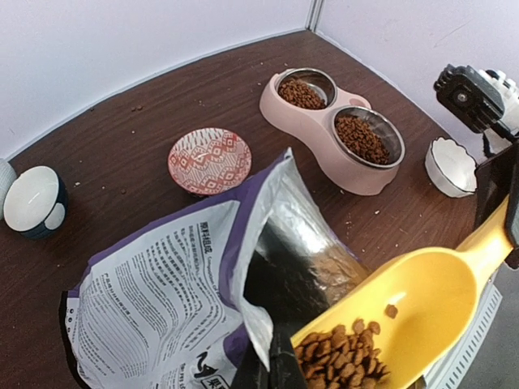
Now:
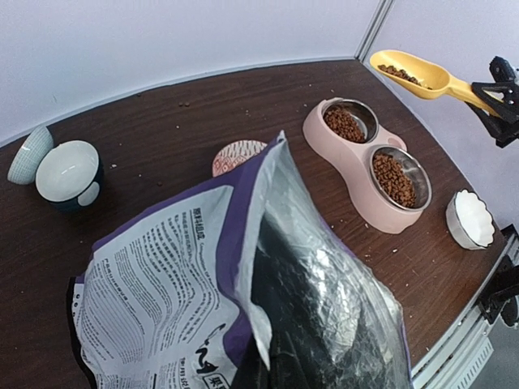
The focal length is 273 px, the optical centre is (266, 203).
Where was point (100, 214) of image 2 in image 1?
[72, 234]
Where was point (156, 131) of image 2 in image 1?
[113, 141]
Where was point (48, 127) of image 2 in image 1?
[9, 162]
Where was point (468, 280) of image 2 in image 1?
[461, 229]
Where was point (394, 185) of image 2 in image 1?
[362, 144]
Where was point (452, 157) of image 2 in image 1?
[423, 108]
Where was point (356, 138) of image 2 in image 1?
[316, 105]
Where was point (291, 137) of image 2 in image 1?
[250, 118]
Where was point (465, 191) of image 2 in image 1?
[441, 139]
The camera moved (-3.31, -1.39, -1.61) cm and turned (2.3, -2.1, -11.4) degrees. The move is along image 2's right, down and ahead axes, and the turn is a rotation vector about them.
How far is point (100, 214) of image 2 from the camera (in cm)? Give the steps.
Match in image 1: (72, 234)
Lens distortion: too large to triangulate
Estimated depth ~ 36.9 cm
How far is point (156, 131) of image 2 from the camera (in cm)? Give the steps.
Match in image 1: (113, 141)
Lens distortion: too large to triangulate
Estimated depth ~ 46.5 cm
